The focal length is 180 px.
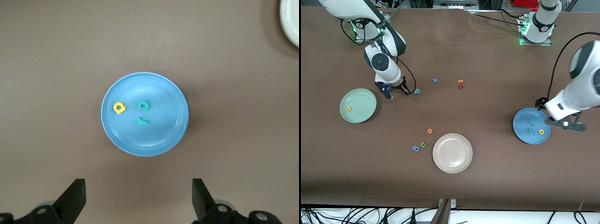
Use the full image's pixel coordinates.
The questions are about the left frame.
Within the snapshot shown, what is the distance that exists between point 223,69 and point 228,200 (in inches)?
13.56

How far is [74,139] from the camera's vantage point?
0.453 meters

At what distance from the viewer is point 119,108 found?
42.2 centimetres

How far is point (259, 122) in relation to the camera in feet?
1.413

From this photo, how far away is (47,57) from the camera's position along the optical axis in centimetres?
40.7

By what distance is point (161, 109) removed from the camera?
42.2cm

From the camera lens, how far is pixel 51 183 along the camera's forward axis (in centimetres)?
48.6

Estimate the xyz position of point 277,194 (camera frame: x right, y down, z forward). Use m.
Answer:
(0.336, 0.213, 0.476)

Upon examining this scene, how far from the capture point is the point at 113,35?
0.392 meters

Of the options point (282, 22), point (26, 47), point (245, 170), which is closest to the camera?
point (282, 22)

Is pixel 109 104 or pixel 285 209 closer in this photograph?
pixel 109 104

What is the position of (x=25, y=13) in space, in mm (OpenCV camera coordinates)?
(-268, -216, 385)

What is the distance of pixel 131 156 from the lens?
0.461 metres

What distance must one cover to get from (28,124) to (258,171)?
593 millimetres

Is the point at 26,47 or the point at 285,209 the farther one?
the point at 285,209

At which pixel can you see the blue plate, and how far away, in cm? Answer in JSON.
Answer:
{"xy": [163, 91], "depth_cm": 41.0}

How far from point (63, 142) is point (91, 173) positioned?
10.7 cm

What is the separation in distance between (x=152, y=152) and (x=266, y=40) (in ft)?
1.167
